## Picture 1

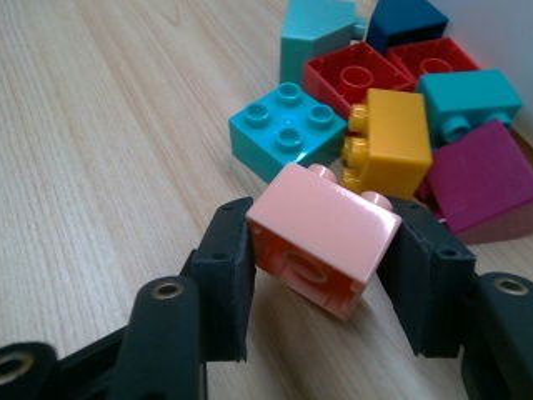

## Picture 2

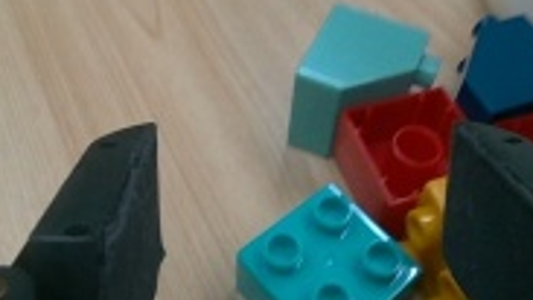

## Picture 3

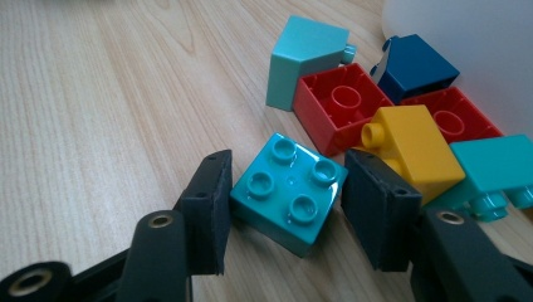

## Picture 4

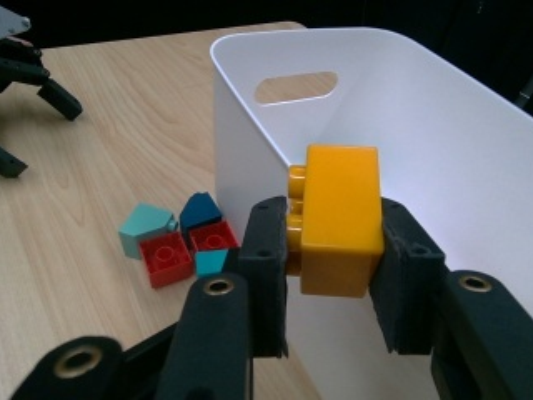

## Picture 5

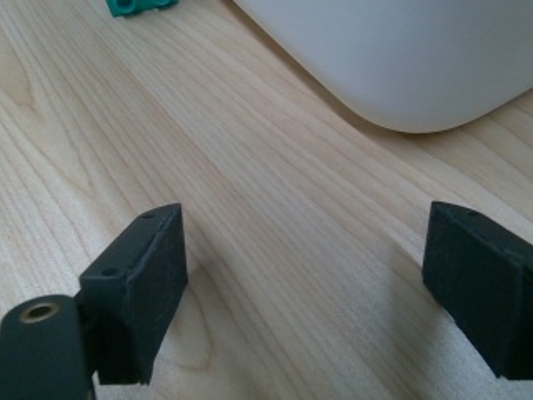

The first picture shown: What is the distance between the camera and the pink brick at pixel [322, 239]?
~7.8 centimetres

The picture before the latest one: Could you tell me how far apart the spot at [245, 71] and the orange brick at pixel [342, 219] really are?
~21.7 centimetres

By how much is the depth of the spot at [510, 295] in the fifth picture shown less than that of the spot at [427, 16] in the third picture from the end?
6.8 centimetres

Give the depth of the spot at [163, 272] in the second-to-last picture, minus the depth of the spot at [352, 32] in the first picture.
11.9 centimetres

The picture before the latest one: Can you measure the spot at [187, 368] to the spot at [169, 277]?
~23.4 centimetres

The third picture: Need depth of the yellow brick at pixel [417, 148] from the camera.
~9.4 centimetres

